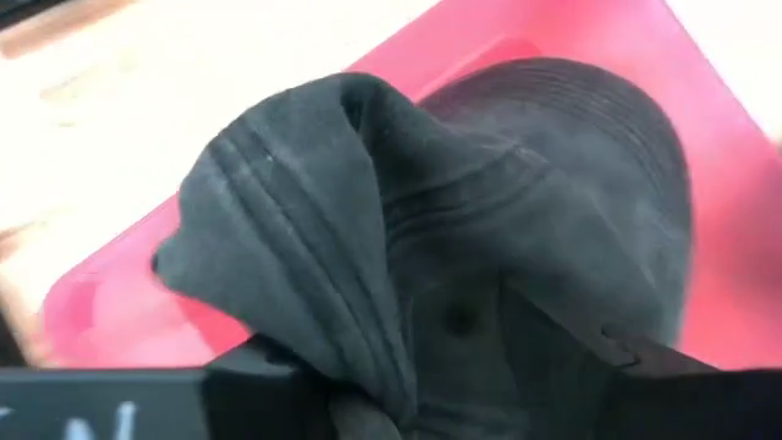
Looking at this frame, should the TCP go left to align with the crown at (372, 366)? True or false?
True.
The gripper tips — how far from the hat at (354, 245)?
0.043m.
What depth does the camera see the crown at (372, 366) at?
0.069m.
